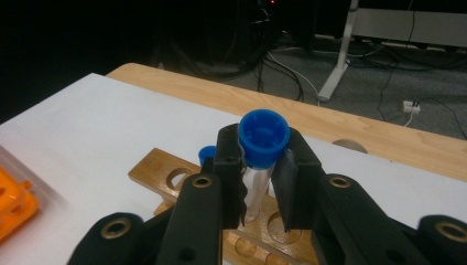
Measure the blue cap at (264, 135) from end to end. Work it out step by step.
Physical size ≈ 2.2 cm
Edges: (264, 109), (264, 168)
Apparent size = 168 - 109 = 59 px
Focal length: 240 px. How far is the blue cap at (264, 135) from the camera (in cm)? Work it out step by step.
Depth = focal length × physical size / apparent size = 240 × 2.2 / 59 = 8.9 cm
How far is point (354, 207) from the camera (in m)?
0.060
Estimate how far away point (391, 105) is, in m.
1.314
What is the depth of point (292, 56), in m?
1.827
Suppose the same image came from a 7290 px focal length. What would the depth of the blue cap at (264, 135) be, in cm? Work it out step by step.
Depth = focal length × physical size / apparent size = 7290 × 2.2 / 59 = 271.8 cm
